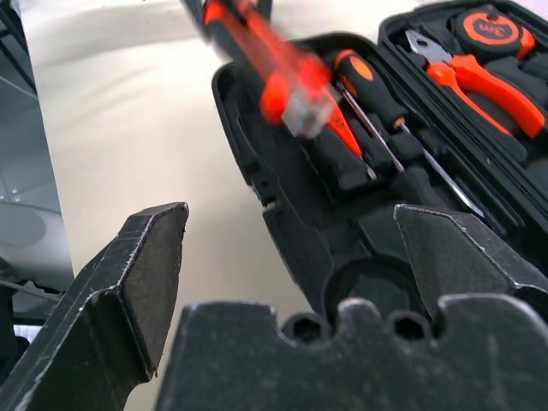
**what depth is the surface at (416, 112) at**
Its depth is about 24.2 cm.

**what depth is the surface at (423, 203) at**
Its depth is about 20.2 cm.

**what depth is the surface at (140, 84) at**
Its depth is about 31.1 cm.

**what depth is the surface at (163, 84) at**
Its depth is about 31.0 cm.

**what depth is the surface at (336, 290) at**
Its depth is about 18.2 cm.

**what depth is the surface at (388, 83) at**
Its depth is about 26.4 cm.

